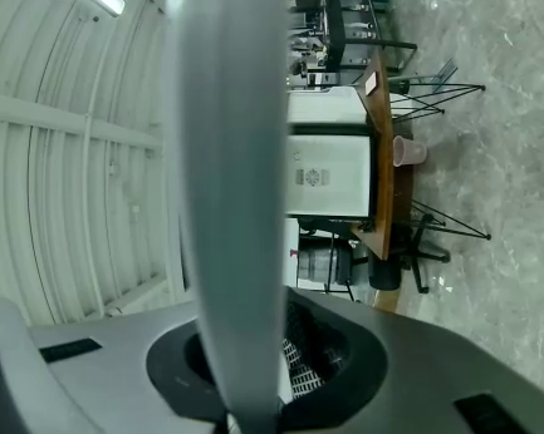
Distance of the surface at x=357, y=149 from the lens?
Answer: 32.5 inches
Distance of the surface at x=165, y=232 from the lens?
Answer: 78.8 inches
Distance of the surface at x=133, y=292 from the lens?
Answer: 66.9 inches
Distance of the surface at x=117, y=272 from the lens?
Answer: 62.0 inches
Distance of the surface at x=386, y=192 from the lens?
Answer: 28.6 inches
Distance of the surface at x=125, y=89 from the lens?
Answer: 52.8 inches
